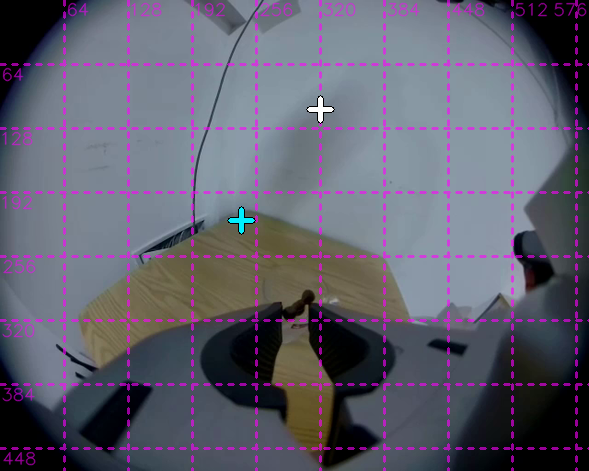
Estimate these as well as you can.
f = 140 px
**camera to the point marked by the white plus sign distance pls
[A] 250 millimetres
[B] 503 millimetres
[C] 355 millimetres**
[C] 355 millimetres

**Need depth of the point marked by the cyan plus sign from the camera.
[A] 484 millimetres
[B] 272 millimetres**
[A] 484 millimetres

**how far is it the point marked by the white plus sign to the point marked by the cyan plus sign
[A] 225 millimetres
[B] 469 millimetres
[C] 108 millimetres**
[B] 469 millimetres

